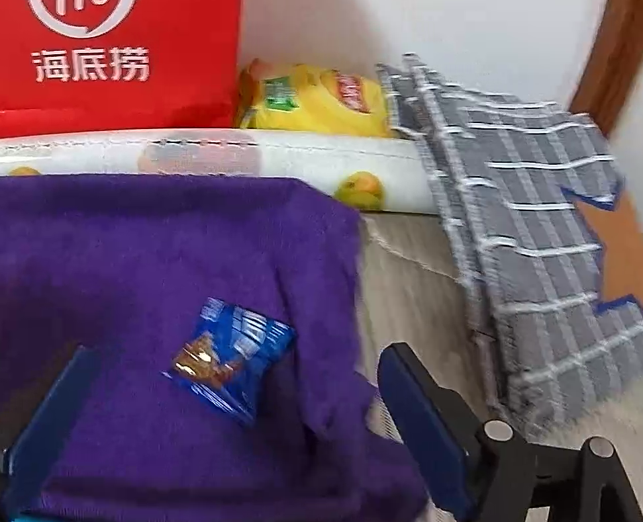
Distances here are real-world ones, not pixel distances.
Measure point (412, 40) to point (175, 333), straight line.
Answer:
Close to 37.4 centimetres.
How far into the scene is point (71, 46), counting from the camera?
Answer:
Somewhere near 21.8 centimetres.
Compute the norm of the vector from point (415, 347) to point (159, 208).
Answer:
About 19.2 centimetres apart.
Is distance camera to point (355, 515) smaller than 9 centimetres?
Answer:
No.
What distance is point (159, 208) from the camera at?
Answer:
About 25.4 centimetres from the camera.
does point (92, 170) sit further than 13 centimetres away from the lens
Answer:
Yes.
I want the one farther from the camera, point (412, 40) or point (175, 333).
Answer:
Point (412, 40) is the farther one.
